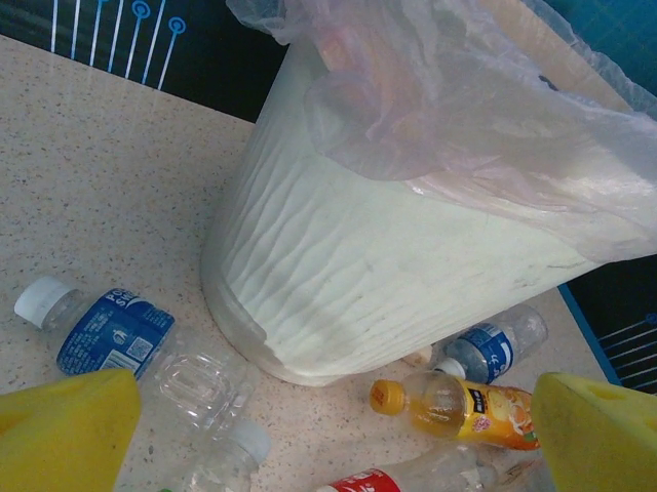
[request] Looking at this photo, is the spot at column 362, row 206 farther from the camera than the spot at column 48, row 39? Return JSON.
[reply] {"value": false}
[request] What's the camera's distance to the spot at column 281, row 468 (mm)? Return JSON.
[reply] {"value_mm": 312}
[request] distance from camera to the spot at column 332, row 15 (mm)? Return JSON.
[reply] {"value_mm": 162}
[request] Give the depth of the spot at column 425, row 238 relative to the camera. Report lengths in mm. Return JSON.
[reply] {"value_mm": 192}
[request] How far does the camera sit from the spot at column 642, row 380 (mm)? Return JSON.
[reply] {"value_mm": 672}
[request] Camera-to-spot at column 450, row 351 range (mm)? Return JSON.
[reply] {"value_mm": 463}
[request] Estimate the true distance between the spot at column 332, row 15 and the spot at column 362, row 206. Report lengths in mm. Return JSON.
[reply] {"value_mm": 84}
